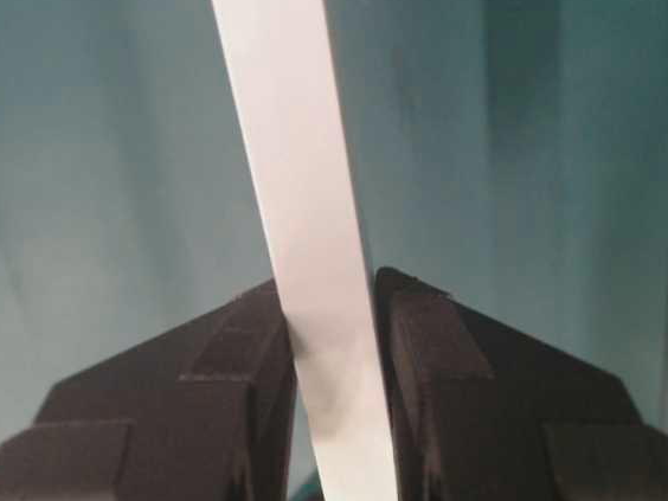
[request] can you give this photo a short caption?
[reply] pale strip between dark gripper fingers
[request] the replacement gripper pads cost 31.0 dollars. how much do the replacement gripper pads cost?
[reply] they cost 31.0 dollars.
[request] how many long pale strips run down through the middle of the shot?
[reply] there's one long pale strip.
[request] I need to know which is nearer the camera, the point located at (304,192) or the surface at (535,304). Reply in plain English.
[reply] Pretty sure it's the point located at (304,192).
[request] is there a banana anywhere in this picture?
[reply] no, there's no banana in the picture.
[request] Can you estimate how far the surface at (385,223) is from the point located at (304,192)? Reply in plain English.
[reply] Around 252 mm.
